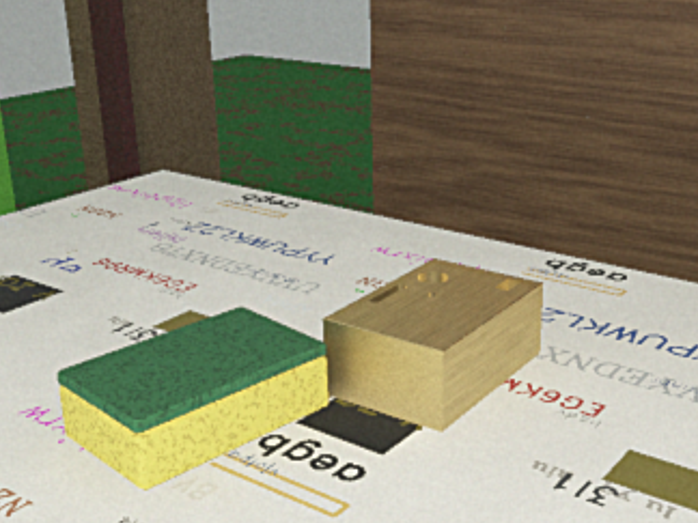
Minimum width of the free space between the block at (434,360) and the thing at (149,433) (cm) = 0.6
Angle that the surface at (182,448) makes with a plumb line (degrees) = 0
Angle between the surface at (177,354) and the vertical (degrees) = 90
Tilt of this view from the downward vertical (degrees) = 70
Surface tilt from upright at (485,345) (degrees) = 0
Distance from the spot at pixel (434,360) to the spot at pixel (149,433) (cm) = 12.2
